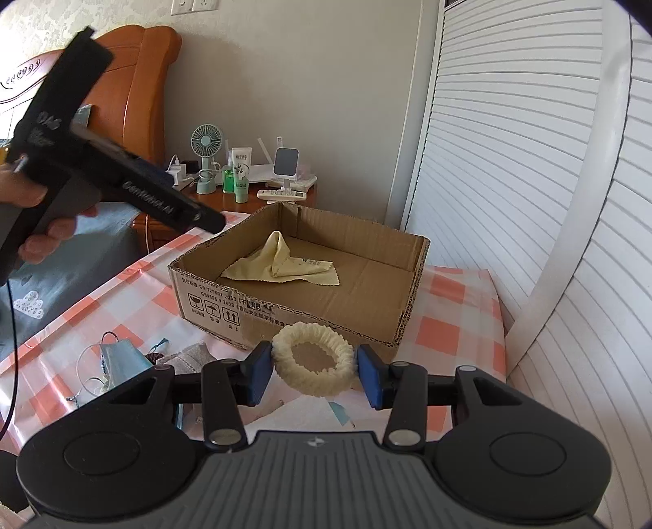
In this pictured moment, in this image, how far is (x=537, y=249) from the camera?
0.36m

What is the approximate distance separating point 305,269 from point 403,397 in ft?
1.17

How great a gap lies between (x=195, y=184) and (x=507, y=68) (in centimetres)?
92.7

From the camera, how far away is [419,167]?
0.93 metres

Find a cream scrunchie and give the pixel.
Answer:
[313,358]

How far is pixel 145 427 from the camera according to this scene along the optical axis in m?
0.05

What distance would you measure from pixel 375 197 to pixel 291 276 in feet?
2.54

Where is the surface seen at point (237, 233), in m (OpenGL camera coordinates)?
(-0.108, 0.064, -0.414)

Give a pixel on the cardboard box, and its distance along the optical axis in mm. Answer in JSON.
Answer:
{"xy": [285, 313], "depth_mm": 267}

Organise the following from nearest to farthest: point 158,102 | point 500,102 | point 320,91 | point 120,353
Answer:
point 120,353 → point 500,102 → point 158,102 → point 320,91

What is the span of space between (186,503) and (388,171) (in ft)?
3.62

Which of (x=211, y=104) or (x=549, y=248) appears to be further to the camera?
(x=211, y=104)

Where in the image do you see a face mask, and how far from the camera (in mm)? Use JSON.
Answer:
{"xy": [118, 358], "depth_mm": 184}

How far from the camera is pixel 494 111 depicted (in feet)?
1.51

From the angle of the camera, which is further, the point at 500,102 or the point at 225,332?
the point at 500,102

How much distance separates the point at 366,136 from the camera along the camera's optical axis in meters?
0.95

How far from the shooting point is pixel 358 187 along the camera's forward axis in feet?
3.48

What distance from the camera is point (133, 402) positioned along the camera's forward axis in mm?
71

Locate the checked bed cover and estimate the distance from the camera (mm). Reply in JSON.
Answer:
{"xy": [444, 330], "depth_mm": 369}

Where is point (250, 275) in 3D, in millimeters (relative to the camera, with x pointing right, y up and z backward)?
(-85, 5, -396)

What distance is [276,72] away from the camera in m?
0.83
